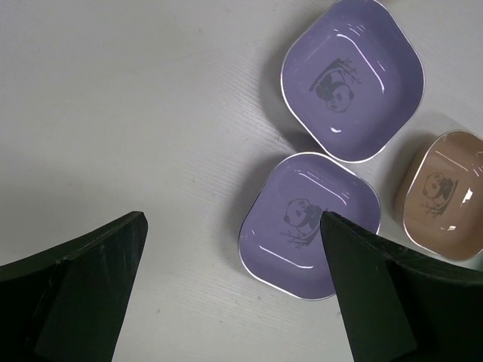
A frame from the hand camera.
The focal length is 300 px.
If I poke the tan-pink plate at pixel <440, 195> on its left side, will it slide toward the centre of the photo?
No
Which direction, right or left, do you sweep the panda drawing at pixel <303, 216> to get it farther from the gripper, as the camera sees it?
Right
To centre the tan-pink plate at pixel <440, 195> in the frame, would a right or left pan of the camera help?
Right
